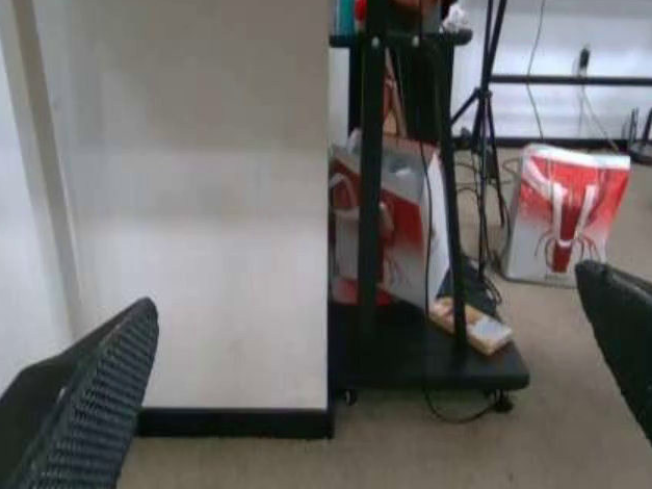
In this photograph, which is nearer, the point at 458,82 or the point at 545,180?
the point at 545,180

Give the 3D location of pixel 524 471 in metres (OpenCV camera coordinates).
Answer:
(0.359, 0.307, 0.911)

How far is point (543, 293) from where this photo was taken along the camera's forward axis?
146.9 centimetres

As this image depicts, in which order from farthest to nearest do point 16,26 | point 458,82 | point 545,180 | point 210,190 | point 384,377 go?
1. point 458,82
2. point 545,180
3. point 384,377
4. point 210,190
5. point 16,26

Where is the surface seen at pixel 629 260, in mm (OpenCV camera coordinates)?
(999, 40, 1663)

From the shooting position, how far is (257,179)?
0.833 meters

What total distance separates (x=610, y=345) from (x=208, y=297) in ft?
2.726

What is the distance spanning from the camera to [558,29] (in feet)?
8.915

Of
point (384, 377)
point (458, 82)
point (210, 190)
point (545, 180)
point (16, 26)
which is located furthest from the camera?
point (458, 82)

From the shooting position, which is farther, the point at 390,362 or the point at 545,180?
the point at 545,180

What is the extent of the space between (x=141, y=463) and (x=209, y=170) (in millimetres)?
417

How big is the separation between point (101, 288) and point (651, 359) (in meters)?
0.909

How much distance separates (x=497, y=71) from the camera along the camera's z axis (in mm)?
2772

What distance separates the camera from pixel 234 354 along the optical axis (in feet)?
3.028

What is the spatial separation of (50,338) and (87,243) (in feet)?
0.555

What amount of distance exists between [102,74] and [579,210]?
123.3cm

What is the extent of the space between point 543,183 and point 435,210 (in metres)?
0.562

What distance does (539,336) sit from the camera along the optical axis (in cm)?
127.9

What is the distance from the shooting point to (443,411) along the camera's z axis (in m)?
1.038

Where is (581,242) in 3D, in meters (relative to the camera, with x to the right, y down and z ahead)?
(0.726, -0.003, 1.436)

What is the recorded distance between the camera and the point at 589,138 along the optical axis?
2854mm

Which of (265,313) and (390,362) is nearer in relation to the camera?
(265,313)

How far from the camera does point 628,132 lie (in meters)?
2.834
